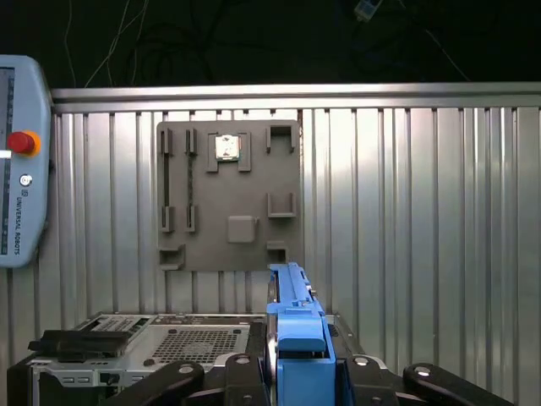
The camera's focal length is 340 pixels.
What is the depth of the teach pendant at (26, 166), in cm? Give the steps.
Real size: about 29.0 cm
Opposite edges: (26, 56), (26, 265)
Size in pixels = 265 - 56 = 209 px
Distance from the camera = focal length * real size / size in pixels = 340 * 29.0 / 209 = 47.2 cm
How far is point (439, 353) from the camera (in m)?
0.495
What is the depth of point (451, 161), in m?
0.492
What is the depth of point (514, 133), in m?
0.493
